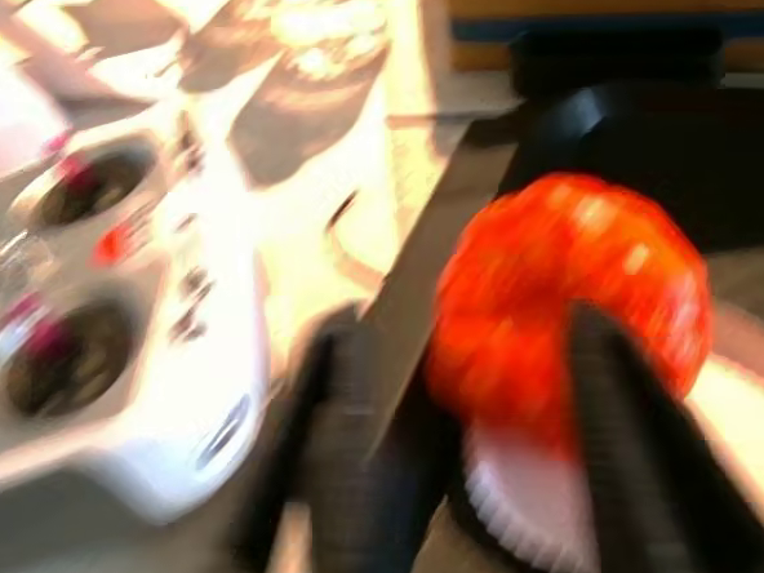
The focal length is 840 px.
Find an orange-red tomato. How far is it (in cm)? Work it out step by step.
Position in the image: (569, 241)
Endpoints: (532, 439), (619, 187)
Size in pixels = √((619 − 532)² + (439 − 187)²) = 267 px
Actual size ≈ 7.4 cm
Distance = focal length × actual size ÷ size in pixels = 840 × 7.4 ÷ 267 = 23.3 cm
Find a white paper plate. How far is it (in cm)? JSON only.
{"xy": [759, 400], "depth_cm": 26.3}
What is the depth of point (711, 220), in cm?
33.0
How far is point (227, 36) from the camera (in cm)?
51.6
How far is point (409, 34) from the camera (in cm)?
48.4
